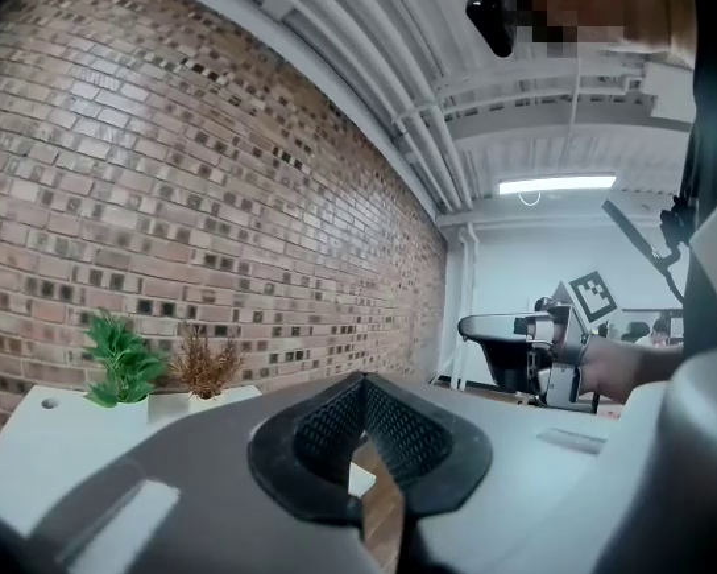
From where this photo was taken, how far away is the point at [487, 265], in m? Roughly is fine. 2.62 m
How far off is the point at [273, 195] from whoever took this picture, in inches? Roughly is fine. 30 in
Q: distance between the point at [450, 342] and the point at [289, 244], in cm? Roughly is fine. 291 cm
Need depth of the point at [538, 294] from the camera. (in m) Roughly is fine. 2.18 m
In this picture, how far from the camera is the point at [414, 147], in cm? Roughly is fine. 143 cm
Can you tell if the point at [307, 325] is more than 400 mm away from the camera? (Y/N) Y
